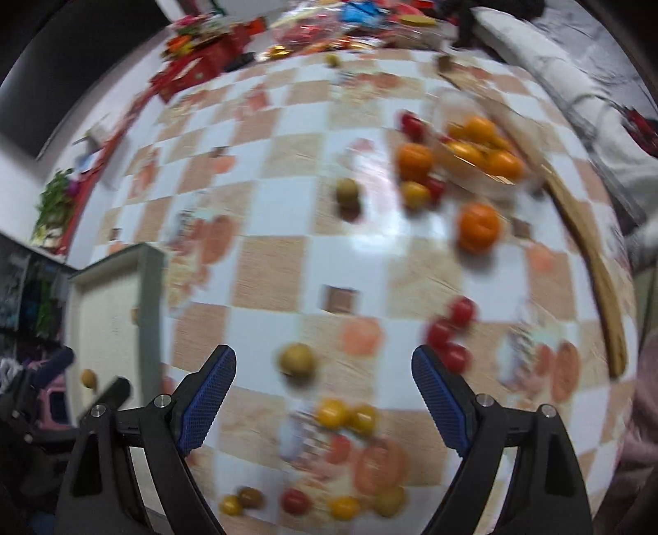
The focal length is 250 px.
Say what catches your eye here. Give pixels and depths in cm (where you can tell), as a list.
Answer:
- brown fruit [296,362]: 15.9 cm
- wooden strip [592,255]
- kiwi [348,191]: 19.0 cm

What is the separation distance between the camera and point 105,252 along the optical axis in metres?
0.274

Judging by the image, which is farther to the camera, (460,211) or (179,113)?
(179,113)

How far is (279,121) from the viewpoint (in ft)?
0.875

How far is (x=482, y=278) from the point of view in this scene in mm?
170

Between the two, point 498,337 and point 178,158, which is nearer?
point 498,337

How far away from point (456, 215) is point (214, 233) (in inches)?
8.92

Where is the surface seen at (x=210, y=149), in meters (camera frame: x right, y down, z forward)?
(-0.150, -0.176, 0.281)

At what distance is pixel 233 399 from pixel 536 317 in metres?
0.259

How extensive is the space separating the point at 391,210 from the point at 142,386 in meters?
0.269

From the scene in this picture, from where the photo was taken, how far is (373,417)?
0.472ft

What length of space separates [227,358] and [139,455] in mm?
248

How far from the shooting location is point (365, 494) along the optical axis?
5.52 inches

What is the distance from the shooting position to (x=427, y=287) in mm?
178

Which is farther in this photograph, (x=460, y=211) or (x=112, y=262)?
(x=112, y=262)

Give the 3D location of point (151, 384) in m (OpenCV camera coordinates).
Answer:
(-0.159, 0.097, 0.181)

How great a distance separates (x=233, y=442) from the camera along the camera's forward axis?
17.2 cm

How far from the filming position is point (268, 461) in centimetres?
16.3
